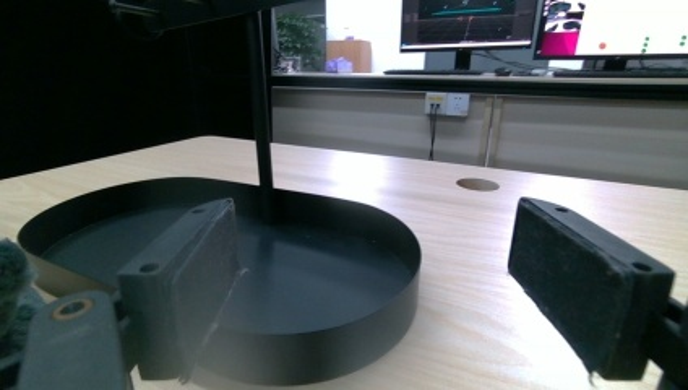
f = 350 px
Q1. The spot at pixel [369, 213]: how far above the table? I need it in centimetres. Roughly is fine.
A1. 3 centimetres

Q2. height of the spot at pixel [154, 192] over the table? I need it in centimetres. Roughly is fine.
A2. 2 centimetres

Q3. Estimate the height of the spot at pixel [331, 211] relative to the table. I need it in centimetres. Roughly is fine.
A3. 2 centimetres

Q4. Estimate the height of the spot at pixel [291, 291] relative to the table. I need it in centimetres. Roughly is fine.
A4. 0 centimetres

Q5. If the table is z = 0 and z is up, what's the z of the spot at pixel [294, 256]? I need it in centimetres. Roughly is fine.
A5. 0 centimetres

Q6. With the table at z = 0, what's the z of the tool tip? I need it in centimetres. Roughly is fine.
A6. 9 centimetres

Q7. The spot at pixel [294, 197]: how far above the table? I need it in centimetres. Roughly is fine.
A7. 3 centimetres

